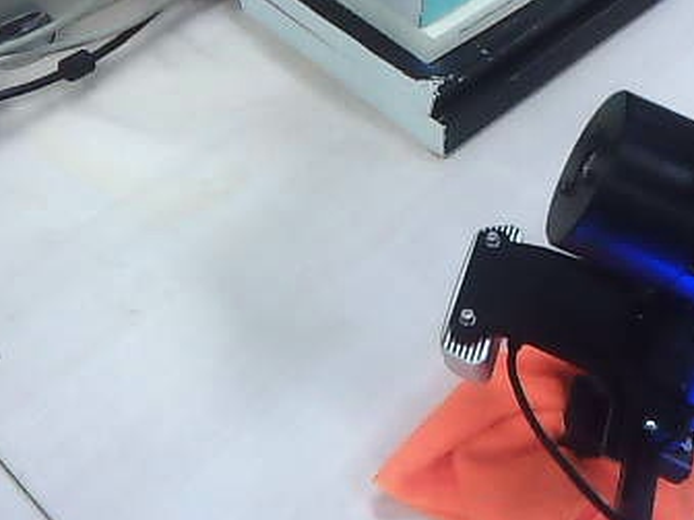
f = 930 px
### Quick one: depth of point (x=29, y=358)?
20.7 in

### Could you estimate how far point (x=562, y=211) is from the camera?
13.3 in

### Compare the depth of point (x=678, y=166) and point (x=387, y=27); which is closer to the camera?
Point (x=678, y=166)

